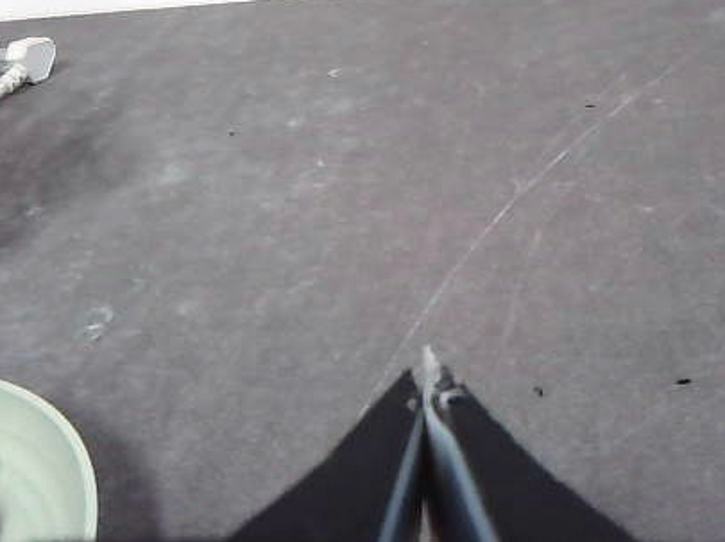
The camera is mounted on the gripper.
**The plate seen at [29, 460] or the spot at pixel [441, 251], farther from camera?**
The spot at pixel [441, 251], I'd say.

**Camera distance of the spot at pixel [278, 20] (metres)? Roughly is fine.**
The spot at pixel [278, 20] sits about 0.70 metres away.

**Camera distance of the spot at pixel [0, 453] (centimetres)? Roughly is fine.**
It's roughly 30 centimetres from the lens.

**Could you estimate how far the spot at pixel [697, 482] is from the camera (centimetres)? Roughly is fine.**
Roughly 26 centimetres from the viewpoint.

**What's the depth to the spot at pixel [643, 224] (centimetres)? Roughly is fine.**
Looks like 38 centimetres.

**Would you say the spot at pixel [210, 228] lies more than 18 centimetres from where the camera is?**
Yes.

